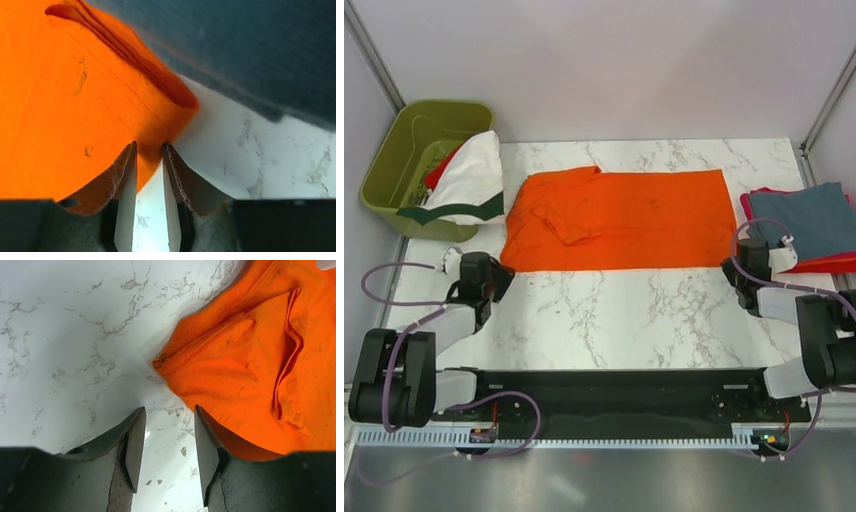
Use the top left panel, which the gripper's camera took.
The sideways correction needed to align the end effector with the blue-grey cloth near <246, 14> is 41 millimeters right.
The gap between the jaw tips and the orange hem near <162, 129> is about 13 millimeters.
In camera coordinates, the blue-grey cloth near <246, 14> has a depth of 115 millimeters.
